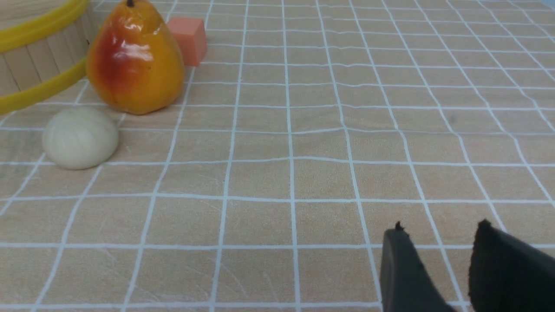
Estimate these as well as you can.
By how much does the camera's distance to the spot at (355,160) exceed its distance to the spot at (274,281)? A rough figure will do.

78 mm

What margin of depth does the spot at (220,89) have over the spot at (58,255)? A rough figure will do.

139 mm

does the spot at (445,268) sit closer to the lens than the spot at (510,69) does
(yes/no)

Yes

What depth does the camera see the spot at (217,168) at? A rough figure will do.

298 mm

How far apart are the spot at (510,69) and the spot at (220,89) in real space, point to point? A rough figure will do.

306 mm

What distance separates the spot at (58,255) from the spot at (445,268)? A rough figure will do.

235 mm

